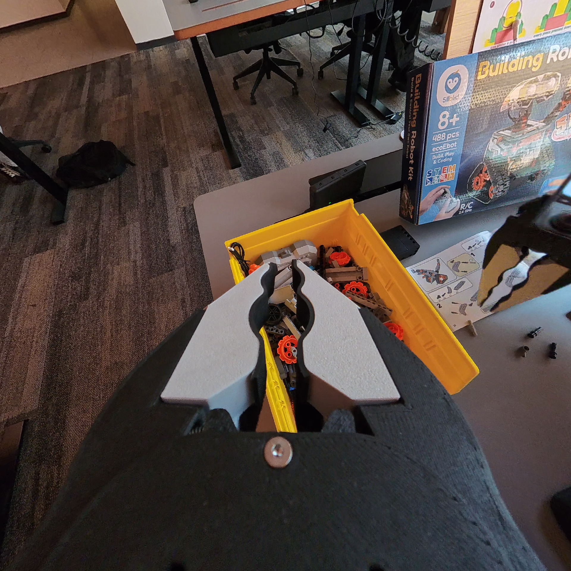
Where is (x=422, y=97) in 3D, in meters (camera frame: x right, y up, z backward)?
(0.195, 0.267, -0.340)

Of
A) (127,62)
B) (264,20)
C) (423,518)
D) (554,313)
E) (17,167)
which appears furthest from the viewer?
(127,62)

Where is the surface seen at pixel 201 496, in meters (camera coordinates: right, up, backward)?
(-0.016, -0.039, -0.044)

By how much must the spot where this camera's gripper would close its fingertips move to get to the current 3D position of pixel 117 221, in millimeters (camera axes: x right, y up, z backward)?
(-1127, 416, -1456)

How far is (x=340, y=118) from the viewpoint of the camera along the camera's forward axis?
1.909 meters

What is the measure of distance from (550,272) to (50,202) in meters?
2.624

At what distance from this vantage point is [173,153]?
192.7 centimetres

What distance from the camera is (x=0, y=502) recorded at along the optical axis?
0.897 m

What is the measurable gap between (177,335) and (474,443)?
0.088 m

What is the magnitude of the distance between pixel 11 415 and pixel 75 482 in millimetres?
1658

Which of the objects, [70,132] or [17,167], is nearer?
[17,167]

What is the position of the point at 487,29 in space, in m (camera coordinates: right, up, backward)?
(0.301, 0.381, -0.357)

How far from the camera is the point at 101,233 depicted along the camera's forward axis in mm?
1569

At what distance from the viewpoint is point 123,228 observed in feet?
5.150

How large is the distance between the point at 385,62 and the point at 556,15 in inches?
101.71

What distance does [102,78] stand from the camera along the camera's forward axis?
9.233 ft

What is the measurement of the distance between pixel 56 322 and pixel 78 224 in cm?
74.3

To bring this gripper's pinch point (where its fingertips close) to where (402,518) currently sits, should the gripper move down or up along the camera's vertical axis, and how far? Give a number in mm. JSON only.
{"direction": "down", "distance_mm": 55}

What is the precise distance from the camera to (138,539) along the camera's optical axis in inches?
1.56

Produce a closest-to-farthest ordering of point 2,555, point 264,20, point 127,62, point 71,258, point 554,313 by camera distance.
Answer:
point 554,313 < point 2,555 < point 264,20 < point 71,258 < point 127,62

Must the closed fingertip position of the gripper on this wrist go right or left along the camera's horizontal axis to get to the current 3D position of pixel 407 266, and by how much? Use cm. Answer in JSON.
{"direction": "right", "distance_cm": 21.7}

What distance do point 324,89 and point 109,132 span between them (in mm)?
1997

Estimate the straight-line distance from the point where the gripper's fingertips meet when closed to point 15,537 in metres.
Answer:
1.522

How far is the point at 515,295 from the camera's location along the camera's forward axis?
313 mm

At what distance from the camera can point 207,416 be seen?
6.0cm

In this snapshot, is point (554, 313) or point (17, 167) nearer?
point (554, 313)

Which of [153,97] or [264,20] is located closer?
[264,20]
